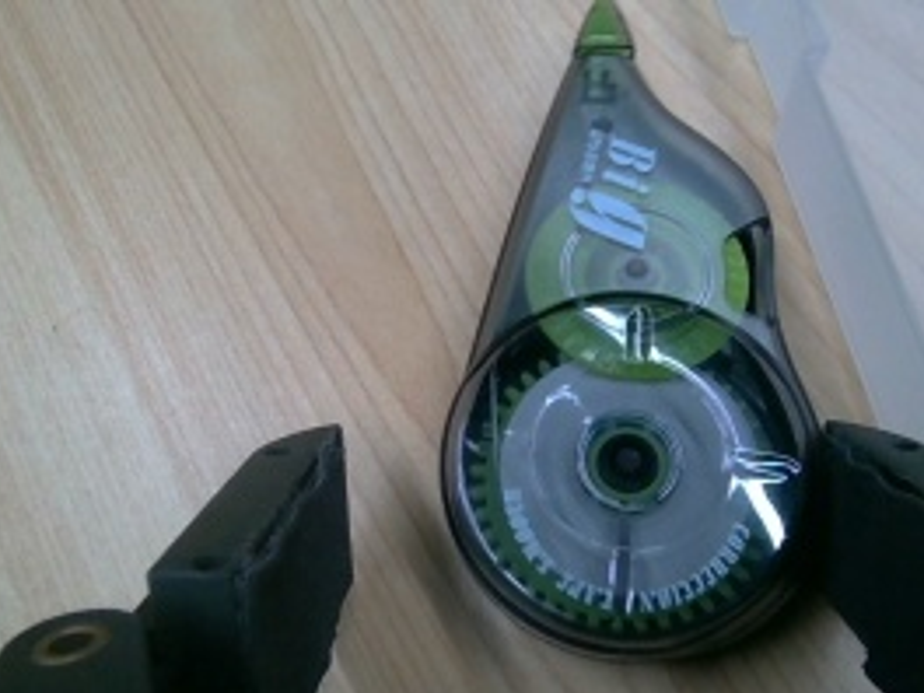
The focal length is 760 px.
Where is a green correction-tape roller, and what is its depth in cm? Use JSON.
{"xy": [635, 428], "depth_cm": 9.9}
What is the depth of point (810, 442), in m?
0.086
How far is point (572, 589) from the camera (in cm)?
9.7
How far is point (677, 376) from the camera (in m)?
0.100
